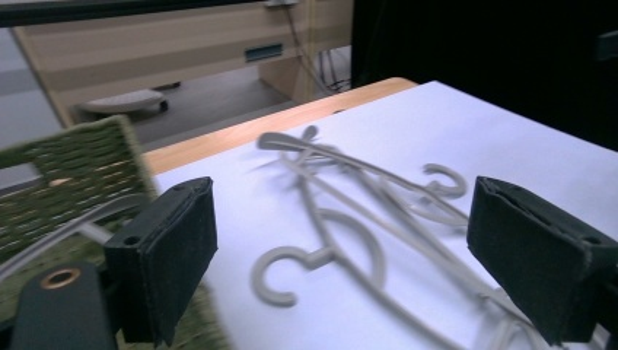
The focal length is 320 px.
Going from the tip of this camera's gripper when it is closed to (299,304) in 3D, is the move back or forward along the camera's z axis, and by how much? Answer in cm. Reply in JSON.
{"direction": "forward", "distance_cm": 17.4}

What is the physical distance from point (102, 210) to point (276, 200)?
186 millimetres

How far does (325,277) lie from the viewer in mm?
309

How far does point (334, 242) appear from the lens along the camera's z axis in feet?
1.098

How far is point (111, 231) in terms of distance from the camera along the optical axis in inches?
13.32

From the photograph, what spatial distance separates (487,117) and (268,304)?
0.514m

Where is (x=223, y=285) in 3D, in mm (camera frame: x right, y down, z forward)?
(-82, 105, 301)

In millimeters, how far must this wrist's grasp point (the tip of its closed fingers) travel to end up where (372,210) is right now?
279

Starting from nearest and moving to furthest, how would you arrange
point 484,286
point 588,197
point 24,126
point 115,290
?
1. point 115,290
2. point 484,286
3. point 588,197
4. point 24,126

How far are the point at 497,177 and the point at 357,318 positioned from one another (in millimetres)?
300

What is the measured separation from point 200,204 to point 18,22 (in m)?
1.055

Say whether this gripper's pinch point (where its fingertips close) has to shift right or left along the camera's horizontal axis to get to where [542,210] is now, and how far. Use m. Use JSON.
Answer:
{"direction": "right", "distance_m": 0.045}

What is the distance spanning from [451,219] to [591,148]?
0.325m

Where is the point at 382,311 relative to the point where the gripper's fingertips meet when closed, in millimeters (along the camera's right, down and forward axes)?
(56, 115, 169)

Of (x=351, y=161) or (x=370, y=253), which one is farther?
(x=351, y=161)

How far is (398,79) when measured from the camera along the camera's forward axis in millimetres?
758

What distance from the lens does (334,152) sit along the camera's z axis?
449mm

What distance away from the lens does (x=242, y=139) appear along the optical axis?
53.6 cm

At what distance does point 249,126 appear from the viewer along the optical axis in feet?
1.879

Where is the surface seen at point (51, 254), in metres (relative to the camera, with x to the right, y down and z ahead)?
(-0.257, 0.079, 0.313)

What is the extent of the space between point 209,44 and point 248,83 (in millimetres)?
743

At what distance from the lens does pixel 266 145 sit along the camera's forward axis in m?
0.430

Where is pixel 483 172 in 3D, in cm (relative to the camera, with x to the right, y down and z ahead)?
(24.7, -0.3, 44.8)

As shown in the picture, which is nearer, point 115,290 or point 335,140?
point 115,290

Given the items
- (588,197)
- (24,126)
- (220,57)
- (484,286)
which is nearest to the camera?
(484,286)

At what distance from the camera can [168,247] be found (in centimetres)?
6.9

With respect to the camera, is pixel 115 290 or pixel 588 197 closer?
pixel 115 290
